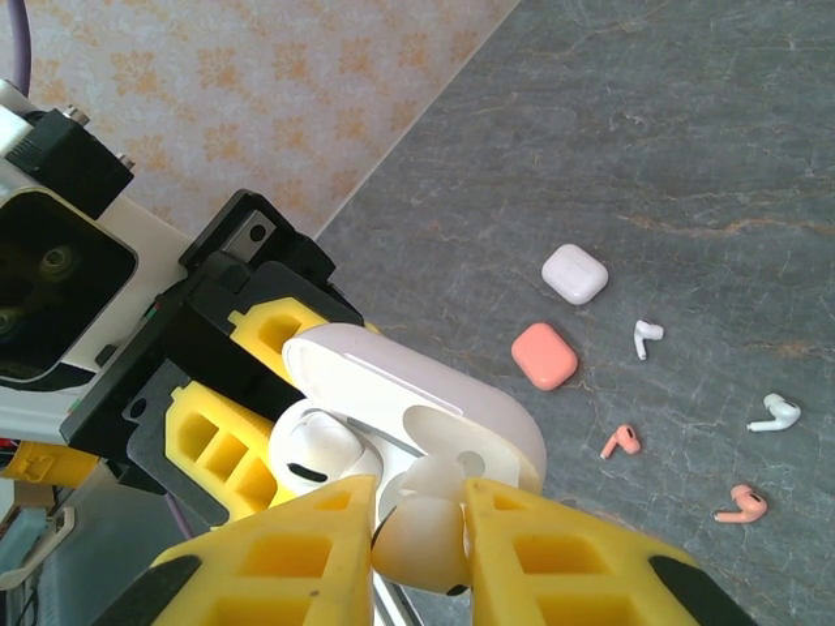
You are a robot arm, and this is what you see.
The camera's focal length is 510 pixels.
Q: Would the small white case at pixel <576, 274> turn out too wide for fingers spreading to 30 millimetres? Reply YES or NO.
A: YES.
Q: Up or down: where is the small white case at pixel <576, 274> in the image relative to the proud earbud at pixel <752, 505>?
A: Up.
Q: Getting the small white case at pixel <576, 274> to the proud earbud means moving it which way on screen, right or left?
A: Right.
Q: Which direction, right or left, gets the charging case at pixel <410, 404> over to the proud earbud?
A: Right.
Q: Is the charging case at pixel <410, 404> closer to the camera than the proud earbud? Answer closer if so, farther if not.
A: Closer.
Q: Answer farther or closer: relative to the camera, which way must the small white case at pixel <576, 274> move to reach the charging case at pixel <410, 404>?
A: Closer.
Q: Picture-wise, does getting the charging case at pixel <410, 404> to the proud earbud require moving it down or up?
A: Down.
